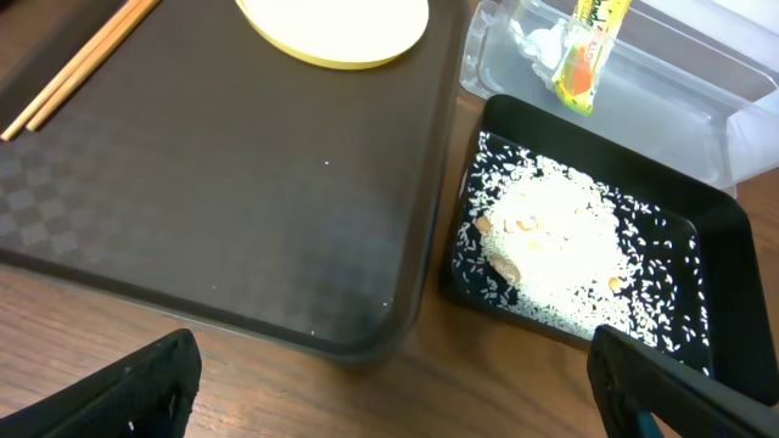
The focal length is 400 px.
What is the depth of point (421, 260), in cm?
29.2
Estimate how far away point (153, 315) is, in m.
0.237
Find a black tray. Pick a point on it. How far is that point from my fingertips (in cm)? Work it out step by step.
Where the fingertips would meet: pixel (385, 361), depth ≈ 9.5 cm
Black tray: pixel (220, 189), depth ≈ 27.8 cm
Ahead = object depth − fingertip depth = 27.8 − 9.5 = 18.3 cm
Right of the fingertips ≈ -11.6 cm
Down from the fingertips ≈ -5.4 cm
Total distance = √(ahead² + right² + down²) = √(18.3² + (-11.6)² + (-5.4)²) = 22.3 cm
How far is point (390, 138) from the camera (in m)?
0.335
